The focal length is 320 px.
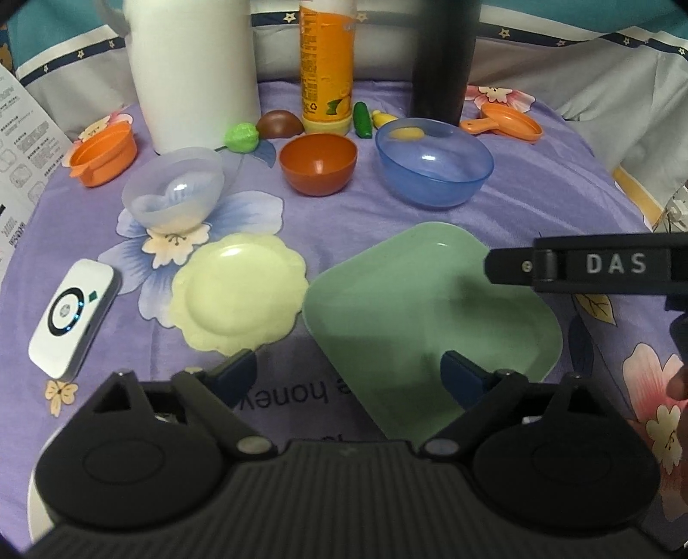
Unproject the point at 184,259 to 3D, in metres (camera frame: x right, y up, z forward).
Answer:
(-0.126, 0.013, 0.225)

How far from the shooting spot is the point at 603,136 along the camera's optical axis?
400 mm

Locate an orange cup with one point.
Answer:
(105, 153)

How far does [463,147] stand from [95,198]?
397mm

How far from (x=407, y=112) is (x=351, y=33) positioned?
15.2 cm

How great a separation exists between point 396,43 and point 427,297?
33.7 cm

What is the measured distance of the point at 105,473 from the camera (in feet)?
0.13

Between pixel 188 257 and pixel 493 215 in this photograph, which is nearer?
pixel 188 257

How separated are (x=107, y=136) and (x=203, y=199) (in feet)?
0.83

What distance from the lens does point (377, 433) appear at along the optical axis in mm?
157

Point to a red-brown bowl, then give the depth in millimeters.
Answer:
(318, 164), 271 millimeters

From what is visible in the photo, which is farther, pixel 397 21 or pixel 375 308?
pixel 397 21

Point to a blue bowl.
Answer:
(434, 161)

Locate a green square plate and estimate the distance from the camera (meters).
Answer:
(430, 310), 0.203 meters

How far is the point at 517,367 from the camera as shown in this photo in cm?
17.8

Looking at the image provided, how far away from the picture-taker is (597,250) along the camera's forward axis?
8.8cm

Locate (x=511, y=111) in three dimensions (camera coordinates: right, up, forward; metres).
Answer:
(0.245, 0.245, 0.384)

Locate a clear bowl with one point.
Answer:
(174,189)

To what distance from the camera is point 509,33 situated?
0.923 ft

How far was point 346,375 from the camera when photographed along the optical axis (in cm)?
17.3

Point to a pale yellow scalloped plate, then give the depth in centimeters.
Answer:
[239,297], 20.3 centimeters

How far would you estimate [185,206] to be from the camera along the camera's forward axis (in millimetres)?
211
